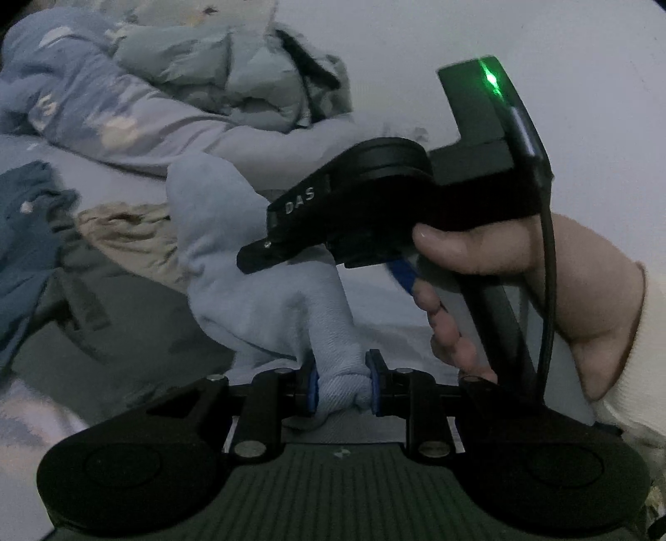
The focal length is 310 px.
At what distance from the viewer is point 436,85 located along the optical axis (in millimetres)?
1196

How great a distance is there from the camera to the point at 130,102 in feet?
1.406

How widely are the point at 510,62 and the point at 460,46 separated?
30.0cm

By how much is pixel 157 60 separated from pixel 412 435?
76.9 cm

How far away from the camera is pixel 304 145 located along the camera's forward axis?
643 mm

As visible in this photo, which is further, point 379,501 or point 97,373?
point 97,373

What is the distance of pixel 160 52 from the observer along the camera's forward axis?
0.440 m

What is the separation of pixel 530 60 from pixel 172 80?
1535 millimetres

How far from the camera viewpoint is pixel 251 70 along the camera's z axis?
1.755 feet

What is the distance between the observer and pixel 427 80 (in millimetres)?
1167

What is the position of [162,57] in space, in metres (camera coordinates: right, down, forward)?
(-0.390, -0.495, 0.450)

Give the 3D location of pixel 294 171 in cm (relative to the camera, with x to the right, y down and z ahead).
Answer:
(-10.5, -25.3, 65.3)

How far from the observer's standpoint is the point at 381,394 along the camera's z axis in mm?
96

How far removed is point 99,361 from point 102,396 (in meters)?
0.032

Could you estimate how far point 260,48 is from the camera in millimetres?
548

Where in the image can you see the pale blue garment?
[254, 305]

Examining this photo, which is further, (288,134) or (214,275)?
(288,134)

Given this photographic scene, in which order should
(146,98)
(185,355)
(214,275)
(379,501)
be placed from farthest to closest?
(146,98) → (185,355) → (214,275) → (379,501)
